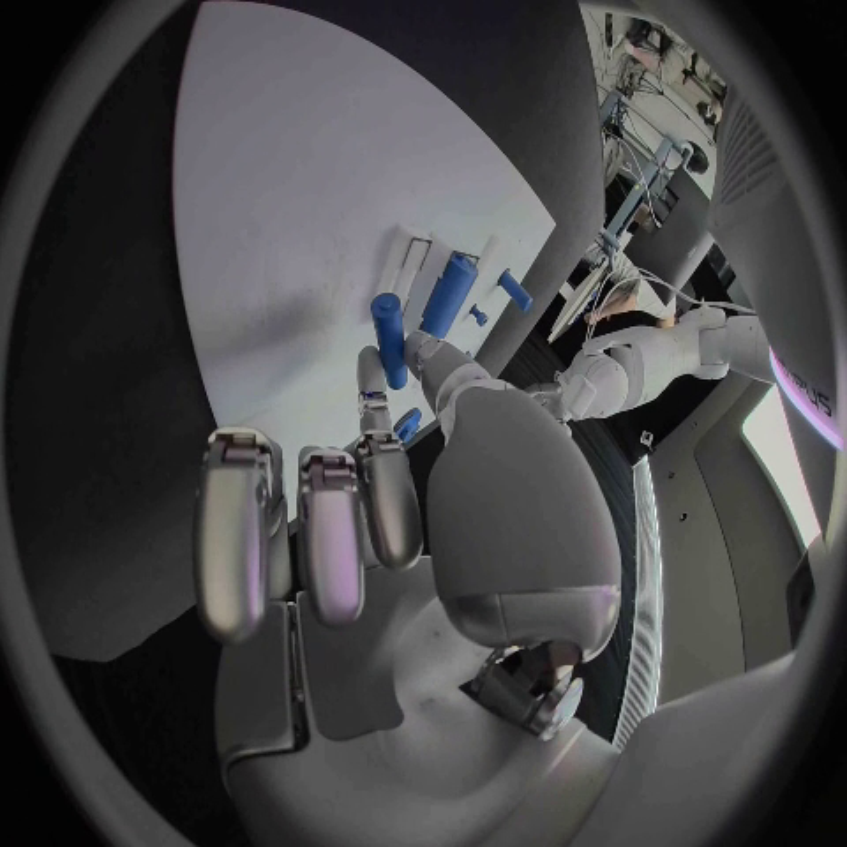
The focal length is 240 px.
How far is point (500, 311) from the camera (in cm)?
35.1
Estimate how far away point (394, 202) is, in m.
0.11
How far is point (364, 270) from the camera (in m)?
0.13
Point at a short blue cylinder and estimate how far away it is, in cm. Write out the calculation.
Position in the image: (449, 295)
Opposite edges: (434, 288), (464, 303)
Size in the image = √((464 − 434)² + (303 − 288)²) = 34 px
True size ≈ 2.5 cm
Distance = focal length × true size ÷ size in the image = 240 × 2.5 ÷ 34 = 17.6 cm
